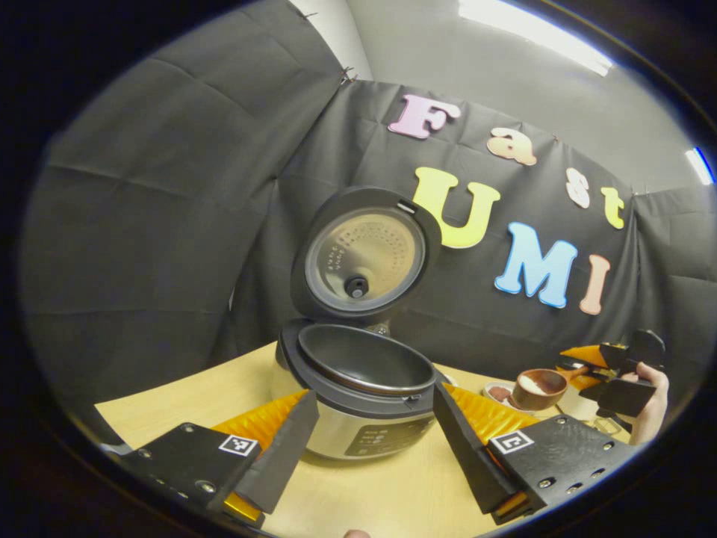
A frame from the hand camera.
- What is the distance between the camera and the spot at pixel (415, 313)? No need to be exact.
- 87cm
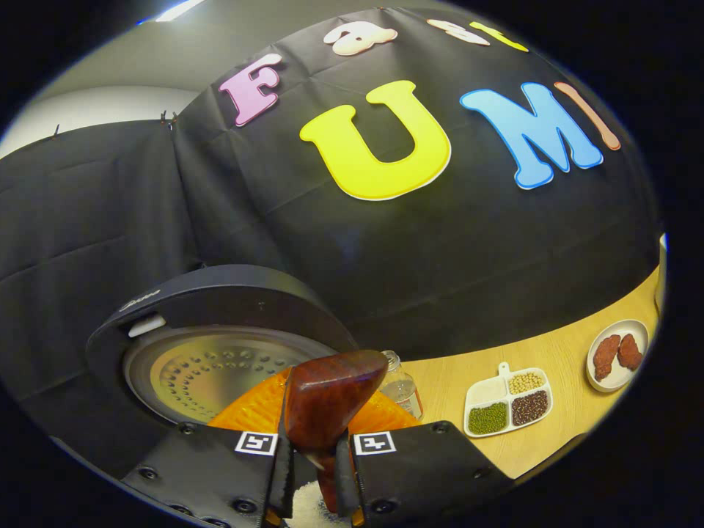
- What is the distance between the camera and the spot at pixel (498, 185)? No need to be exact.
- 42cm
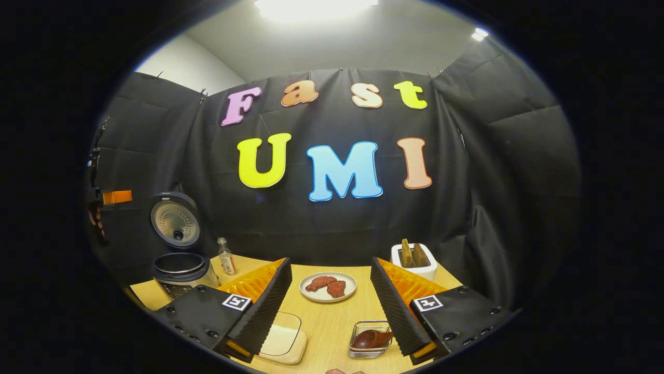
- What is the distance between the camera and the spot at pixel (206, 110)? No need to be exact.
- 83cm
